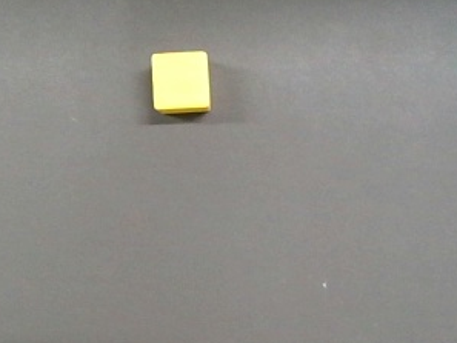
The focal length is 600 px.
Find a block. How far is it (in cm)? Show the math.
Pixel: (182, 80)
Edges: (179, 53), (182, 113)
Span in the image = sqrt((182 - 179)^2 + (113 - 53)^2) = 60 px
Real span ≈ 5.3 cm
Depth = focal length * real span / span in the image = 600 * 5.3 / 60 = 53.0 cm
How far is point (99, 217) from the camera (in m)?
0.605
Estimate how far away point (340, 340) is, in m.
0.618
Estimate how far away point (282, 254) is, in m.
0.607
